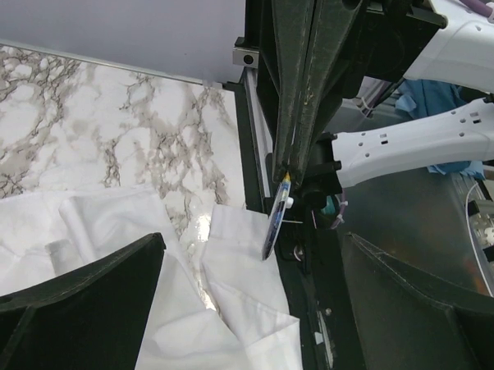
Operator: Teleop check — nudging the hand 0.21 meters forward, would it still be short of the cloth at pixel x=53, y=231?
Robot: Nope.
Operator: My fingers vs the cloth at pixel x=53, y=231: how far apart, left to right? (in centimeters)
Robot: Left by 25.6 centimeters.
